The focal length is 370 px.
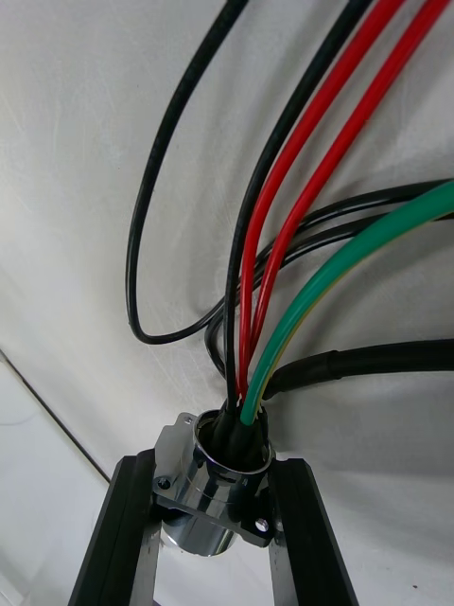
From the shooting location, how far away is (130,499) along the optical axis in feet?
0.269

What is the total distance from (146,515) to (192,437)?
27 mm

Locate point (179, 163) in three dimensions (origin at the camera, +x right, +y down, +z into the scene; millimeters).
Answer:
(-13, -39, 104)

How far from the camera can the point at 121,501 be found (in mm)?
81

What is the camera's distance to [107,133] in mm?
114

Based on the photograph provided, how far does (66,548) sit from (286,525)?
0.926ft

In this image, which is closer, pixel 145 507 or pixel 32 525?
pixel 145 507

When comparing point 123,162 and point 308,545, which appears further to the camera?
point 123,162

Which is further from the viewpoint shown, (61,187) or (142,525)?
(61,187)

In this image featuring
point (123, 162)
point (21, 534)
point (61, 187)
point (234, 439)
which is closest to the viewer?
point (234, 439)

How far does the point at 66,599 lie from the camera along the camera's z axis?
0.267 metres

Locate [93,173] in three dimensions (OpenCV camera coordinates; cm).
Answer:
(-4.5, -4.4, 12.8)

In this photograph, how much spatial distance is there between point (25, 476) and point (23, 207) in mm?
221

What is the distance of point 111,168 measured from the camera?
121 mm

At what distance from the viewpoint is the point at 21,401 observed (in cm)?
29.8

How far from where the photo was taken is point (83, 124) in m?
0.118

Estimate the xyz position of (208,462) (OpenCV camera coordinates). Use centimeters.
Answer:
(-0.4, 4.2, 9.5)

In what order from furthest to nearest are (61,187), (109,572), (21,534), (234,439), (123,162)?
1. (21,534)
2. (61,187)
3. (123,162)
4. (234,439)
5. (109,572)

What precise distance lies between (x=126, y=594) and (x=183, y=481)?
35mm

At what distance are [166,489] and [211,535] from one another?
2.1 centimetres

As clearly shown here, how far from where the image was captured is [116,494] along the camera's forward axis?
0.083m

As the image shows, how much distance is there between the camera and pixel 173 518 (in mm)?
100
